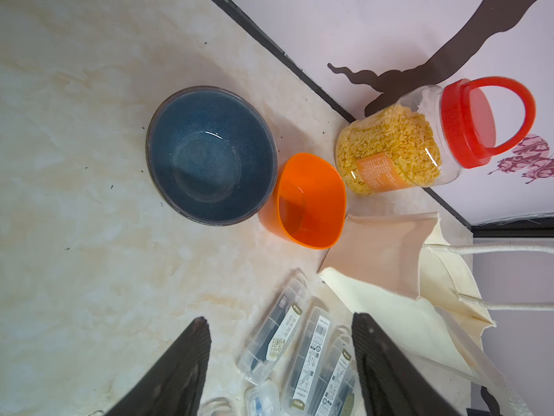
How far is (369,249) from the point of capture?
1.110ft

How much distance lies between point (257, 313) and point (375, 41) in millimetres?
425

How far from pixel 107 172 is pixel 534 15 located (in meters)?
0.549

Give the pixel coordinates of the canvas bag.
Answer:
(397,316)

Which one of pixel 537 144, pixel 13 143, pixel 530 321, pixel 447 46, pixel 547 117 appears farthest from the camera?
pixel 530 321

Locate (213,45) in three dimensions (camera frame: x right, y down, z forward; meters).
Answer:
(-0.088, -0.212, 0.318)

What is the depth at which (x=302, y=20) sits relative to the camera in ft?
1.181

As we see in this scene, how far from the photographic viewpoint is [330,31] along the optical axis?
0.364 metres

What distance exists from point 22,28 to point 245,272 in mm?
325

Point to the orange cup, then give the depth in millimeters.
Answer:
[303, 173], 334 millimeters

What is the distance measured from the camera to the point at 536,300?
62.3cm

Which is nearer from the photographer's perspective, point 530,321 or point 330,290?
point 330,290

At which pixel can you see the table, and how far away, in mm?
(51, 180), 219 mm

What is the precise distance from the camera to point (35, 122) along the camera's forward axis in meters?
0.216

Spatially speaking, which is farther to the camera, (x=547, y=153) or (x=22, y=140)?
(x=547, y=153)

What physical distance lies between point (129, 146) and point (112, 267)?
0.398ft

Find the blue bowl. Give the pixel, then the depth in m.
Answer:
(173, 143), 0.264 m

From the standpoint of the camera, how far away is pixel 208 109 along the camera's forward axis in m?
0.265

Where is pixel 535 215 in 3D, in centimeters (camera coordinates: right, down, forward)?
(75.1, 1.9, 66.6)

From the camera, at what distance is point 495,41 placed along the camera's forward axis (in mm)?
325

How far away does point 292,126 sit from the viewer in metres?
0.380
